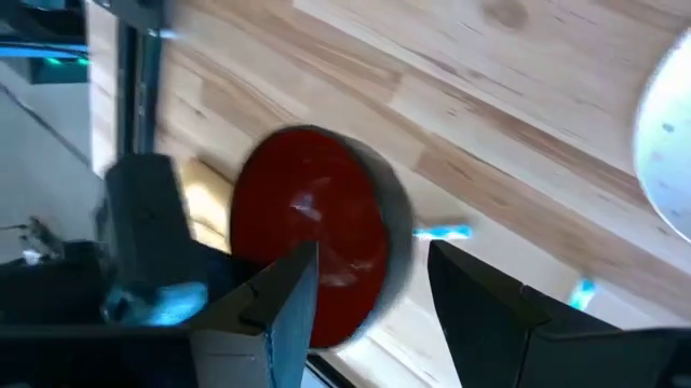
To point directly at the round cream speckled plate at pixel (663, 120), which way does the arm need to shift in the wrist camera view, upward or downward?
up

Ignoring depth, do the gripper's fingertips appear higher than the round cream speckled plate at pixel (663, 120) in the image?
no

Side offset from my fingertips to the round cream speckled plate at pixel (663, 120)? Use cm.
right: 20.5

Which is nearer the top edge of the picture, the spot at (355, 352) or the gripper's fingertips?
the gripper's fingertips

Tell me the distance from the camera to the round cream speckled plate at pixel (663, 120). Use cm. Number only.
23.6

